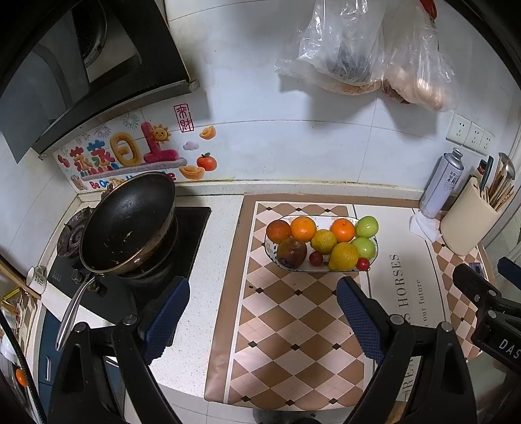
I need the black wok seen at (127, 223) at the dark brown fruit seen at (291, 253). Do I move it left or right in the picture? Right
Is the dark brown fruit seen at (291, 253) over 8 centimeters wide? (Y/N) N
Is the white oval plate seen at (271, 253) to the right of the black wok seen at (127, 223) or to the left of it, in the image? Right
